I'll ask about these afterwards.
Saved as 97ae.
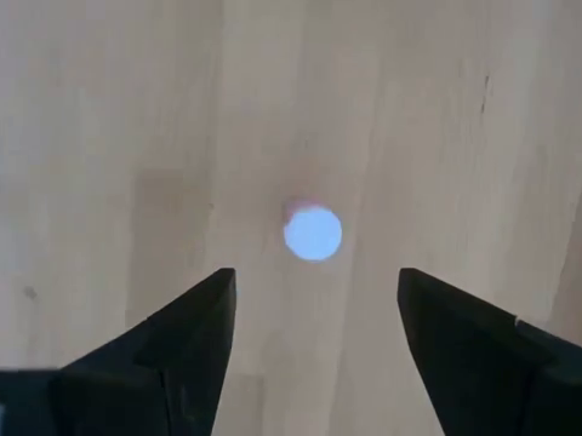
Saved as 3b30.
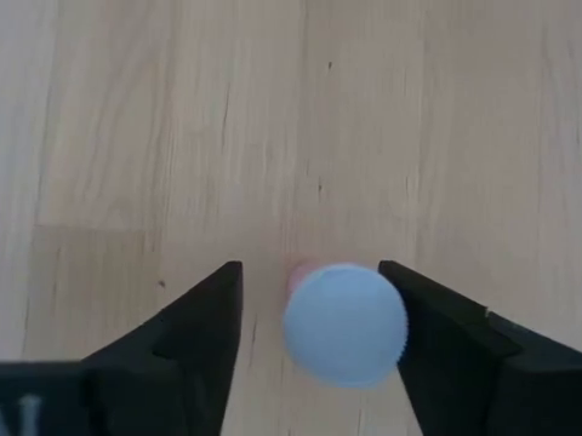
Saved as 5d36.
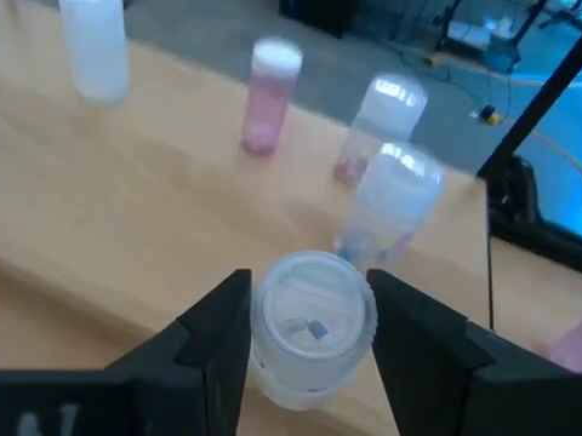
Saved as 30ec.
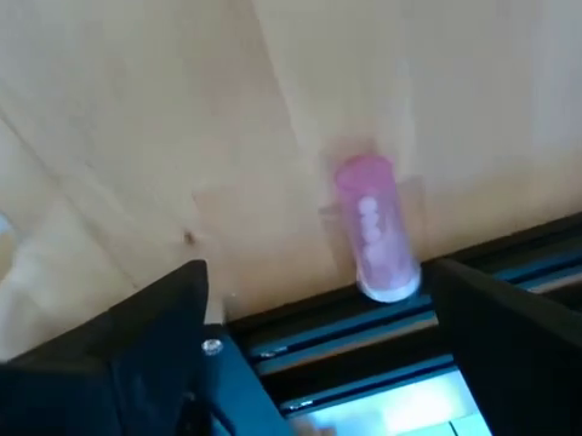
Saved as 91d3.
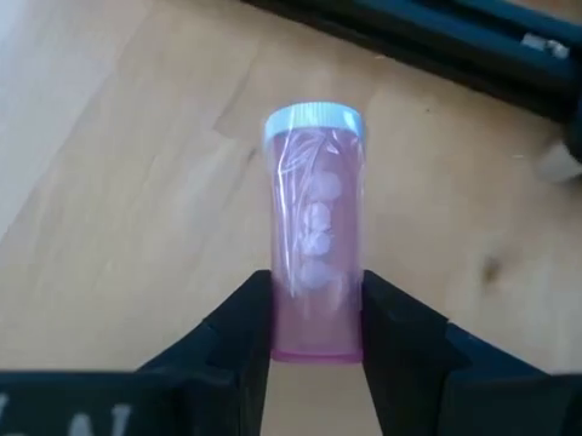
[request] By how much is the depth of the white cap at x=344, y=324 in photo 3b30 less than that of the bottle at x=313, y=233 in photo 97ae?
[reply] 105 mm
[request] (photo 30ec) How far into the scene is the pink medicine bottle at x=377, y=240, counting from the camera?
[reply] 177 mm
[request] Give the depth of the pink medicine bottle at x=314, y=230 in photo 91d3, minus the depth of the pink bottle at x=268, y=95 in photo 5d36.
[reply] -134 mm
